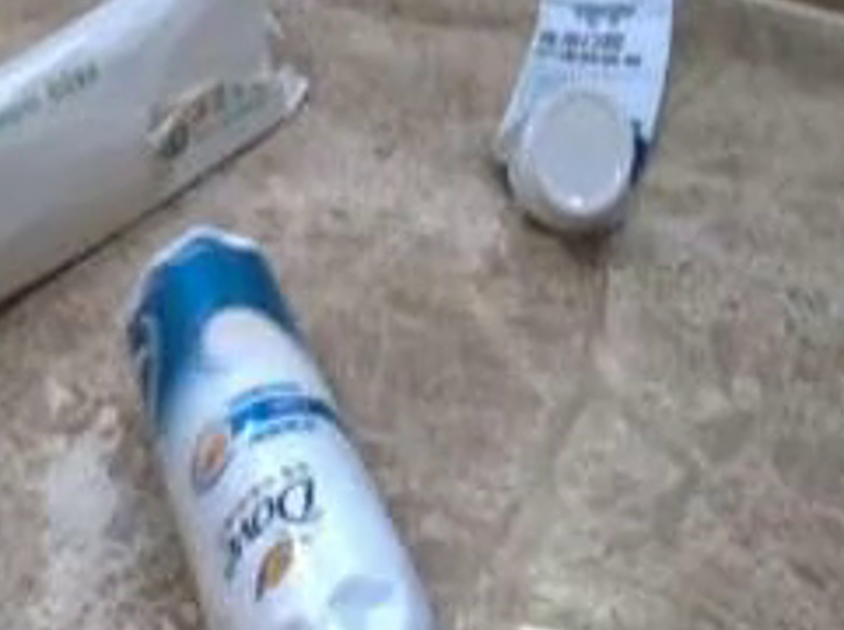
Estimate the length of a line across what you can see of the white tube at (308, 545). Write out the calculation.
True size: about 3.7 cm
Edge pixels: (198, 579), (389, 521)
Apparent size = sqrt((389 - 198)^2 + (579 - 521)^2) = 200 px
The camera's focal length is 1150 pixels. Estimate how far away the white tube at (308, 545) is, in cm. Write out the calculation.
Depth = focal length * true size / apparent size = 1150 * 3.7 / 200 = 21.3 cm
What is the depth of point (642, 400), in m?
0.29
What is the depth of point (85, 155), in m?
0.32
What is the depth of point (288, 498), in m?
0.21
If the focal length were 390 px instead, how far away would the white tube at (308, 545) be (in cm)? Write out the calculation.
Depth = focal length * true size / apparent size = 390 * 3.7 / 200 = 7.2 cm
